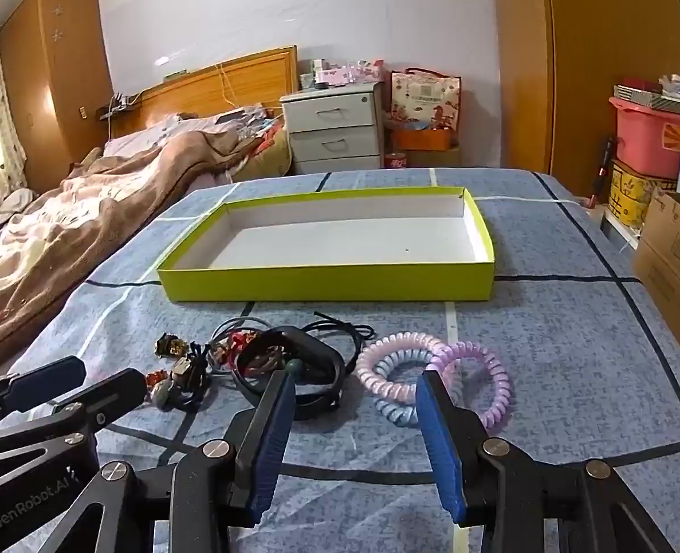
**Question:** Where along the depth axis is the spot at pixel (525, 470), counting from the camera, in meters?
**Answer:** About 0.064 meters from the camera.

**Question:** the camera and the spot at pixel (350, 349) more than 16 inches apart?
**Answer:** No.

